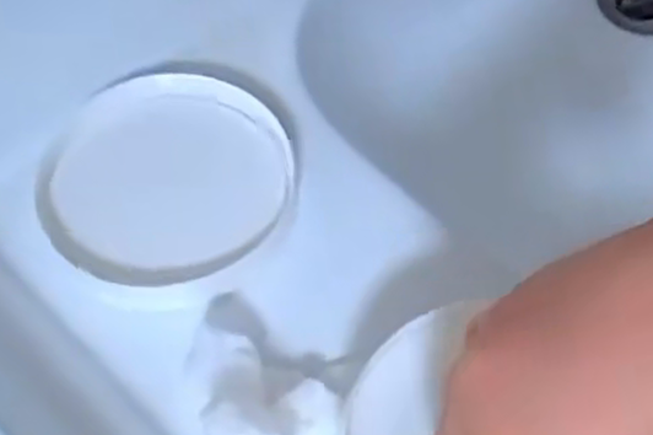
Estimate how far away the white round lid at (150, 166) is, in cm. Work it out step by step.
Endpoints: (39, 179), (294, 179)
True size ≈ 10.7 cm
Size in pixels = 294 - 39 = 255 px
Focal length ≈ 910 px
Depth = focal length × true size / size in pixels = 910 × 10.7 / 255 = 38.2 cm
